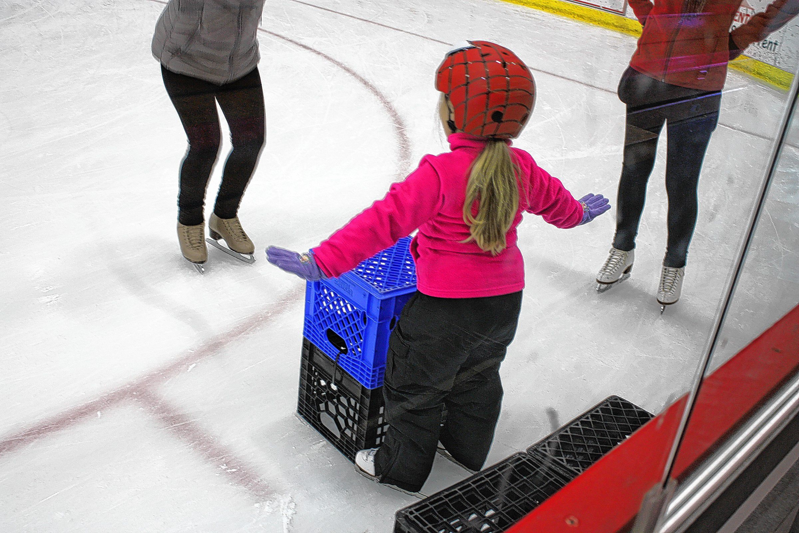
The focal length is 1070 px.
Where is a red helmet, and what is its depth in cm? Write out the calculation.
Location: (487, 89)
Edges: (453, 50), (522, 129)
Size in the image = √((522 − 453)² + (129 − 50)²) = 105 px
Real size ≈ 24.7 cm
Distance = focal length × real size / size in the image = 1070 × 24.7 / 105 = 251.7 cm
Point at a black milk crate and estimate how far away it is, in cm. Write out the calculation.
Location: (593, 433)
Edges: (529, 452), (642, 409)
Size in the image = √((642 − 529)² + (452 − 409)²) = 121 px
Real size ≈ 32.2 cm
Distance = focal length × real size / size in the image = 1070 × 32.2 / 121 = 284.7 cm
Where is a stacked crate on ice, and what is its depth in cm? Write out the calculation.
Location: (353, 347)
Edges: (331, 442), (401, 239)
Size in the image = √((401 − 331)² + (442 − 239)²) = 215 px
Real size ≈ 58.8 cm
Distance = focal length × real size / size in the image = 1070 × 58.8 / 215 = 292.6 cm
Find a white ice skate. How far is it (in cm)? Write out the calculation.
Location: (369, 471)
Edges: (355, 455), (422, 499)
Size in the image = √((422 − 355)² + (499 − 455)²) = 80 px
Real size ≈ 22.1 cm
Distance = focal length × real size / size in the image = 1070 × 22.1 / 80 = 295.6 cm
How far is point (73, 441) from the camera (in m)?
3.047
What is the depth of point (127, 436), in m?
3.076
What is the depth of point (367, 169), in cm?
486.0
